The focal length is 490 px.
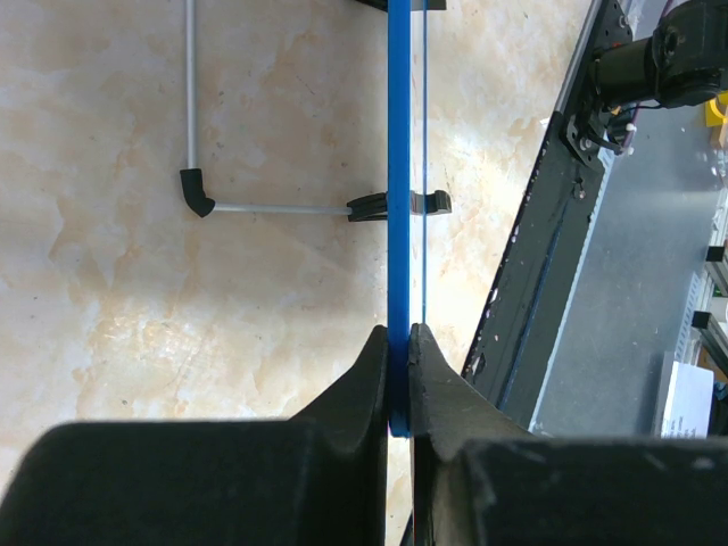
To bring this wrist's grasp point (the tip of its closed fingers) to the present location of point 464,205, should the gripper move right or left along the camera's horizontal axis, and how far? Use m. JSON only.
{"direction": "right", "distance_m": 0.074}

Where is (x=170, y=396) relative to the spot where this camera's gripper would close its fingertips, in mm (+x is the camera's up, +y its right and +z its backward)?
(-47, -115, -121)

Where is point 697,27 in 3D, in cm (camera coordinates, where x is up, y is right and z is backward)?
(21.9, 29.7, -41.1)

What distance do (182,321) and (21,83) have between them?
0.423 feet

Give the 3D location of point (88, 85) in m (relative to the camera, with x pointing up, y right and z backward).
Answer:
(0.087, -0.128, -0.237)

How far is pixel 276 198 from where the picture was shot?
0.300m

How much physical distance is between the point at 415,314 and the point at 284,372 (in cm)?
11.8

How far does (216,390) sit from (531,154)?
35.8 centimetres

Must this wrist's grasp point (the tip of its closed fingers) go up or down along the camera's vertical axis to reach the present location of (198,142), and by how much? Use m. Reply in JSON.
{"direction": "up", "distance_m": 0.089}

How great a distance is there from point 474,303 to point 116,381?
28.3 cm

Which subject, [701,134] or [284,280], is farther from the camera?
[701,134]

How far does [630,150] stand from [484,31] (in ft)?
1.007

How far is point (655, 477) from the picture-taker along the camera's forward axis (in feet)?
0.098

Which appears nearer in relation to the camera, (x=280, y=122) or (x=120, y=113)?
(x=120, y=113)

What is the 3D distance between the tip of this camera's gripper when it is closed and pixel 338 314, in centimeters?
18.9

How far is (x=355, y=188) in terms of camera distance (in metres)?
0.335

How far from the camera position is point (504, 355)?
45.5cm

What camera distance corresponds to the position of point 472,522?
0.110 feet

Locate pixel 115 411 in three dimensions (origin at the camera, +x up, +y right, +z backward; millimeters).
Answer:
(-69, -123, -253)

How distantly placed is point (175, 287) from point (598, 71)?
0.477m

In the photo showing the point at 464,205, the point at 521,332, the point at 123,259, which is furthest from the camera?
the point at 521,332

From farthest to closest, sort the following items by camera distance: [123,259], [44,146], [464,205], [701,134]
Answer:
[701,134] → [464,205] → [123,259] → [44,146]

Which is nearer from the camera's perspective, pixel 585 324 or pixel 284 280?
pixel 284 280

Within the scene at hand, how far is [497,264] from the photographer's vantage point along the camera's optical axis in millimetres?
444

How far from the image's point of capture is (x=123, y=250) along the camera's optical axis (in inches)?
9.89

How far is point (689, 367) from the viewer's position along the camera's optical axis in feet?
2.356

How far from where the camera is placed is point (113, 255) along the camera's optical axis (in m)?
0.248
